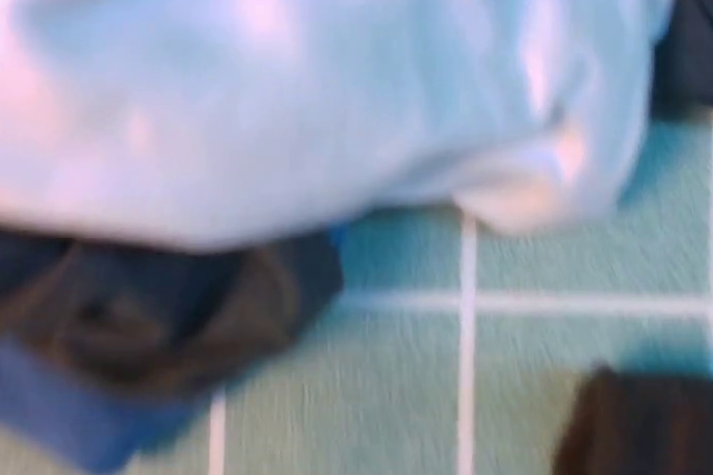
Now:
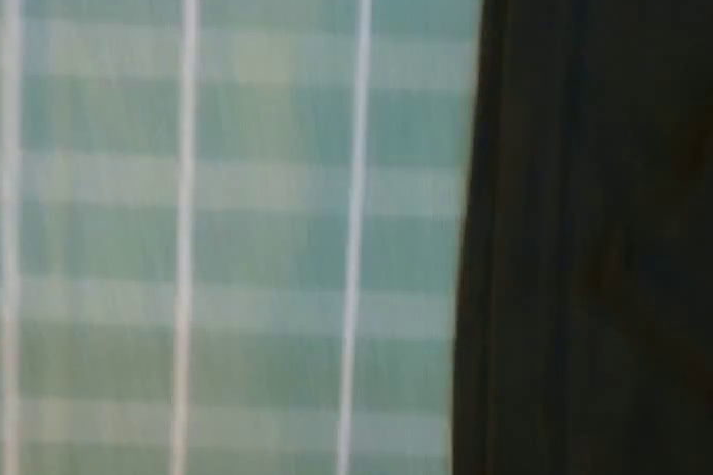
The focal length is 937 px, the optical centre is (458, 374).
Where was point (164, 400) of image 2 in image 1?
out of view
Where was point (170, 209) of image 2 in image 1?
out of view
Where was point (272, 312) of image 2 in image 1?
out of view
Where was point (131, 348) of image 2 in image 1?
out of view
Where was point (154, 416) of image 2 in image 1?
out of view
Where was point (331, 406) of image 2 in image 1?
out of view
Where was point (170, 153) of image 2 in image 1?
out of view
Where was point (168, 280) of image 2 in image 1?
out of view
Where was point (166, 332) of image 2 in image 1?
out of view
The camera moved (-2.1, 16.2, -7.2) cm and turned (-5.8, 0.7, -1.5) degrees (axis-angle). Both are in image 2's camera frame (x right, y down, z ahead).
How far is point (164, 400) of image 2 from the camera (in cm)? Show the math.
In image 1: out of view, so can't triangulate
Depth by eye ≈ 27.3 cm
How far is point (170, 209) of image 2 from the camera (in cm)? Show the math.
In image 1: out of view, so can't triangulate
Depth by eye ≈ 26.5 cm
